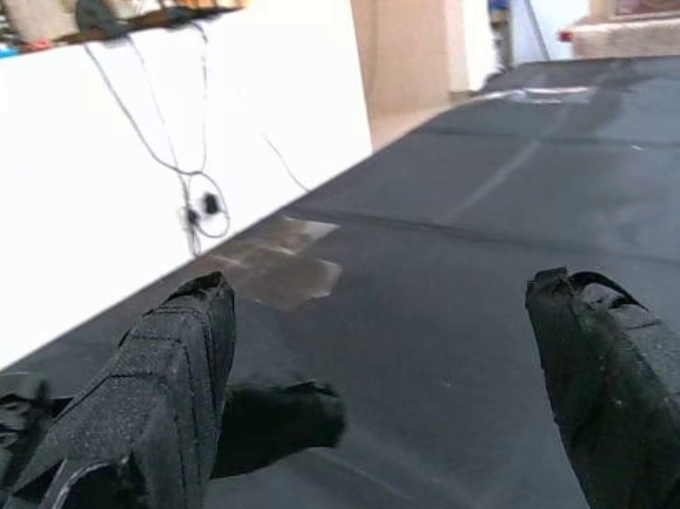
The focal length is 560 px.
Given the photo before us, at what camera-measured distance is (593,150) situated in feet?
1.480

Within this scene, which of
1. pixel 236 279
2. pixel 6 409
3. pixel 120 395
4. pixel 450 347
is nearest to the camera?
pixel 120 395

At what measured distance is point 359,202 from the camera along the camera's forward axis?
0.438 metres

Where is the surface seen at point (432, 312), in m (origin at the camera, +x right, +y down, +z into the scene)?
(0.047, 0.029, 0.283)

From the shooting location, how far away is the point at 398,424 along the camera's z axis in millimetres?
218

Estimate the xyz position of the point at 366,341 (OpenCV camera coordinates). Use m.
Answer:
(0.013, 0.042, 0.270)

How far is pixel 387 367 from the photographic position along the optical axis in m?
0.249

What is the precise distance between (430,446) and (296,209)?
0.901 feet

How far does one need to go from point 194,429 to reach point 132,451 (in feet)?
0.057

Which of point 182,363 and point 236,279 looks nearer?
point 182,363

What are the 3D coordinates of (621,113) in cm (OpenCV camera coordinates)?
(27.1, -13.6, 52.8)

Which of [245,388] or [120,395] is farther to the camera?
[245,388]

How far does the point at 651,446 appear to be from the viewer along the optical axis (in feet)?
0.220

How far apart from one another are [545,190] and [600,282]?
0.326 meters

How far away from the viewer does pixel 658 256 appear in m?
0.294

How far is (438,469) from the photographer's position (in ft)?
0.644

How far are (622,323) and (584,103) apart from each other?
571 millimetres

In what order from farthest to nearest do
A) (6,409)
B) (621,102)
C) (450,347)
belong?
1. (621,102)
2. (450,347)
3. (6,409)

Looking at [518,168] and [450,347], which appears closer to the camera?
[450,347]

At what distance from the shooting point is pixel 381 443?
0.210 meters

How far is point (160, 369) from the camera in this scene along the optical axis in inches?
2.80

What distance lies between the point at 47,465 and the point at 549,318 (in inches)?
2.97

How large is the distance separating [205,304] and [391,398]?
0.156 m
